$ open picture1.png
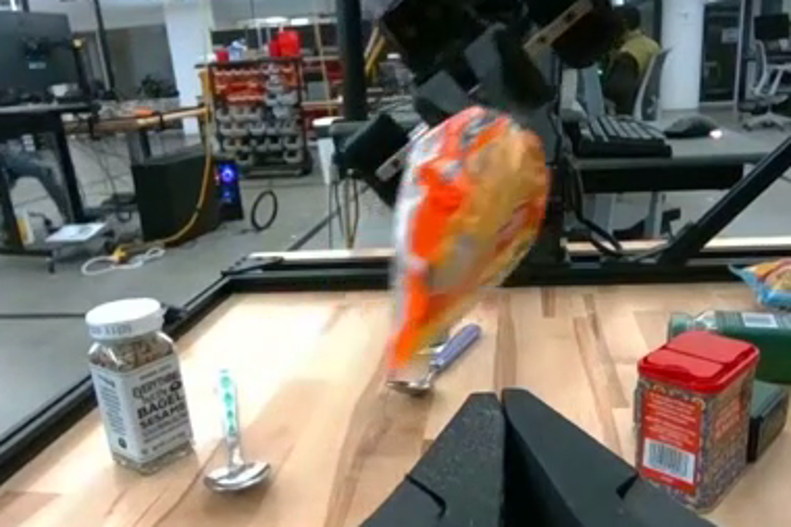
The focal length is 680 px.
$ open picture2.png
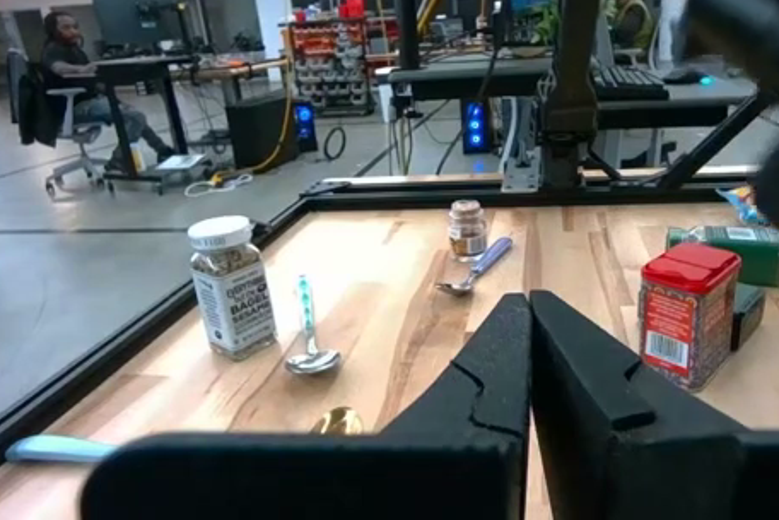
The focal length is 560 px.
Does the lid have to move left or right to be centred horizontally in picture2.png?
Right.
